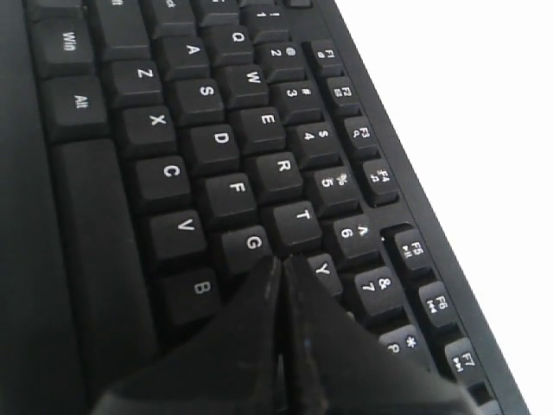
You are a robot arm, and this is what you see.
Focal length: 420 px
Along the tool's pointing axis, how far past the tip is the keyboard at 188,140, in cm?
3.5
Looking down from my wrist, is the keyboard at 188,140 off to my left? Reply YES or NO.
YES
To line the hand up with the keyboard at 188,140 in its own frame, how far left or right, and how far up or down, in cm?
left 2.9, up 4.0
